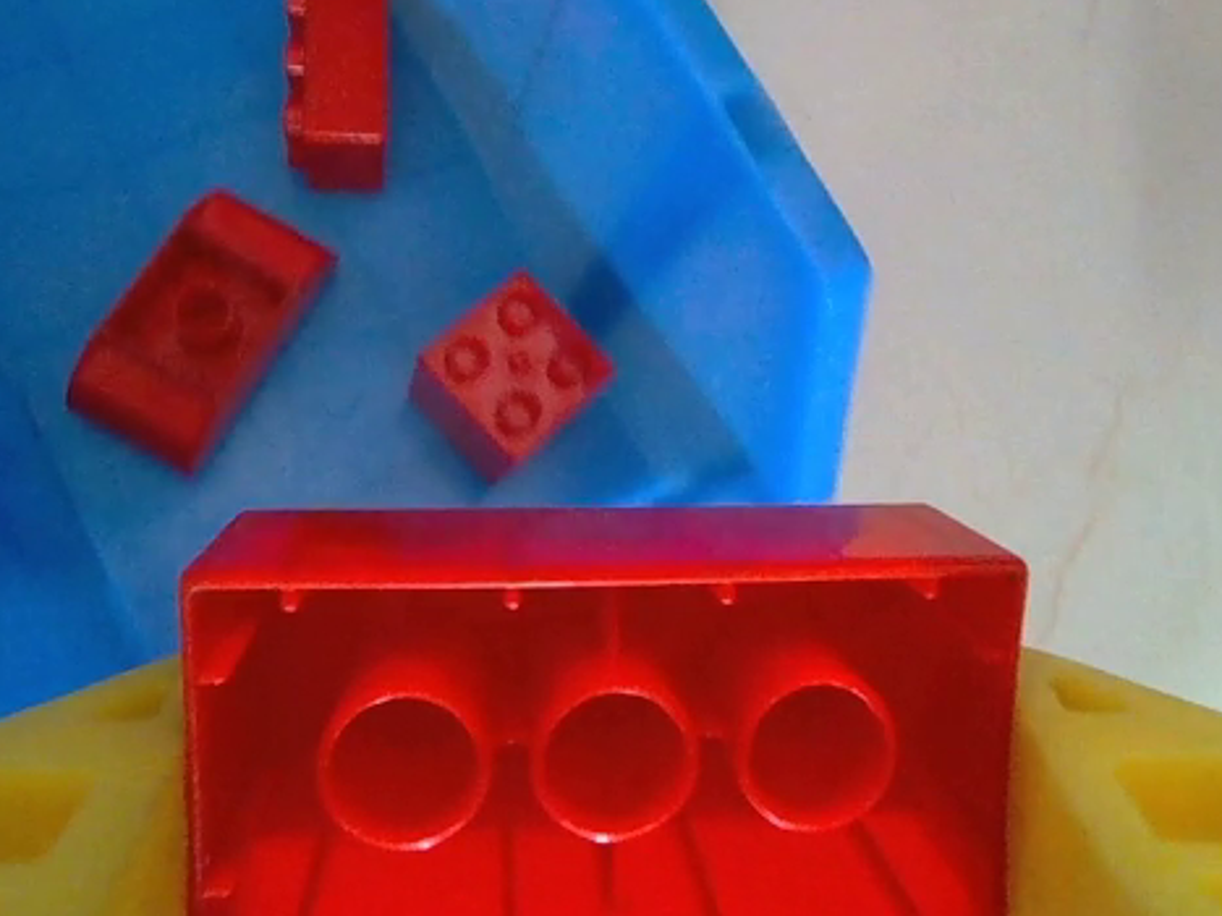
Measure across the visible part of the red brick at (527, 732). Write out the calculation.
Actual size ≈ 5.9 cm
Opposite edges: (188, 735), (1012, 729)
Size in the image = sqrt((1012 - 188)^2 + (735 - 729)^2) = 824 px
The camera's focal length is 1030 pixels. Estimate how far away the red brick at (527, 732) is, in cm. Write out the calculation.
Depth = focal length * actual size / size in the image = 1030 * 5.9 / 824 = 7.4 cm
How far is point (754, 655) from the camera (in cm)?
8.0
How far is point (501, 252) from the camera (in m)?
0.272
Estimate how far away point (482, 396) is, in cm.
22.6
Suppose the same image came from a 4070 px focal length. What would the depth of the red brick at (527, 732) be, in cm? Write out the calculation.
Depth = focal length * actual size / size in the image = 4070 * 5.9 / 824 = 29.1 cm
